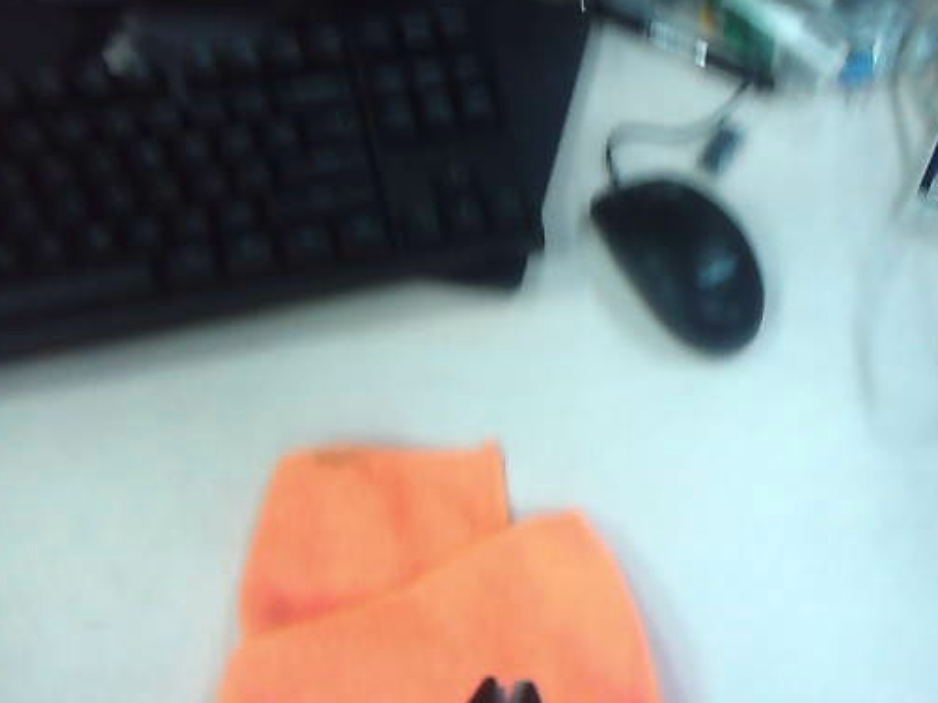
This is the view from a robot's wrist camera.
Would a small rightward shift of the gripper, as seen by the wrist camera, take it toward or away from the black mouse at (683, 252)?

toward

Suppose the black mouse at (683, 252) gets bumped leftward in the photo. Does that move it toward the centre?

yes

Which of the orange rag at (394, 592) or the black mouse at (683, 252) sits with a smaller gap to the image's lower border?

the orange rag

